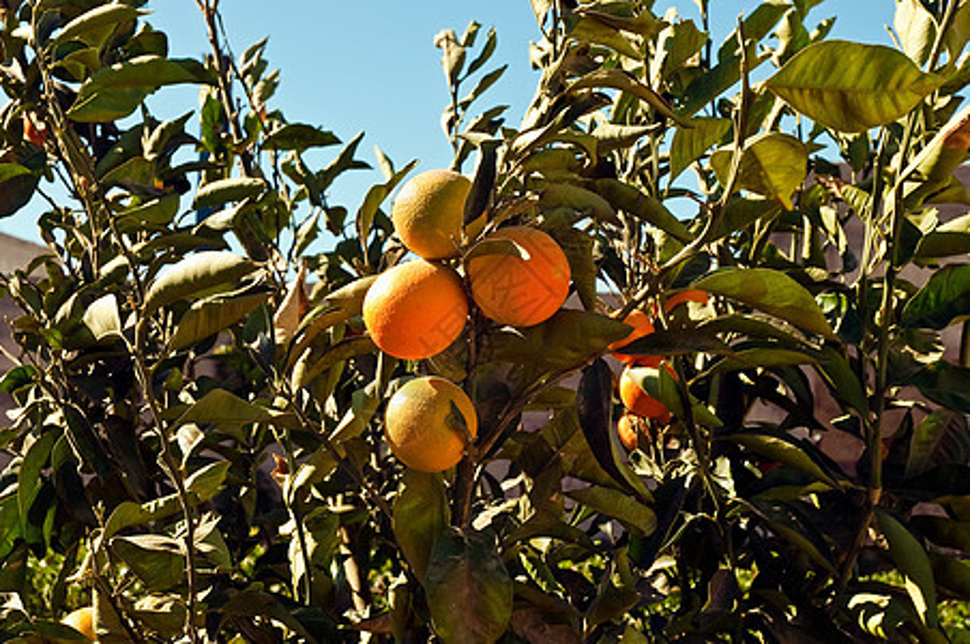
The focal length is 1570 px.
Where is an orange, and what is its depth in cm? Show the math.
Location: (415, 310)
Opposite edges: (370, 331), (462, 286)
Apparent size = √((462 − 370)² + (331 − 286)²) = 102 px
True size ≈ 6.8 cm
Depth = focal length × true size / apparent size = 1570 × 6.8 / 102 = 104.7 cm
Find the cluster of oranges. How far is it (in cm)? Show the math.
Location: (447, 303)
Opposite edges: (413, 466), (471, 183)
Apparent size = √((471 − 413)² + (466 − 183)²) = 289 px
True size ≈ 19.4 cm
Depth = focal length × true size / apparent size = 1570 × 19.4 / 289 = 105.4 cm
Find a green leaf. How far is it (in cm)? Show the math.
Location: (853, 84)
Opposite edges: (767, 82), (936, 86)
Apparent size = √((936 − 767)² + (86 − 82)²) = 169 px
True size ≈ 10.5 cm
Depth = focal length × true size / apparent size = 1570 × 10.5 / 169 = 97.5 cm
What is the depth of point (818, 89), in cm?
98.0
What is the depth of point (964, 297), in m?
1.274
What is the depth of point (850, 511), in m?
1.331
